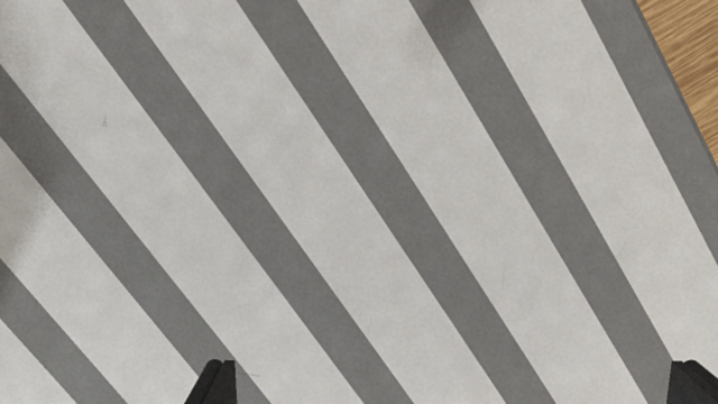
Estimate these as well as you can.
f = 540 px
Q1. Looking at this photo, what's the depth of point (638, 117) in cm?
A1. 12.1

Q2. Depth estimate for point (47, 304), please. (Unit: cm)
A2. 13.2

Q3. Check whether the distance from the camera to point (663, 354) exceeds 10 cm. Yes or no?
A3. Yes.

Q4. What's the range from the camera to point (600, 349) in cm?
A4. 13.6

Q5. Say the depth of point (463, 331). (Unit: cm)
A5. 13.4

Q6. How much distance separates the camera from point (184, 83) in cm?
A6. 11.9

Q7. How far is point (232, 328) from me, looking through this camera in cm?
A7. 13.4

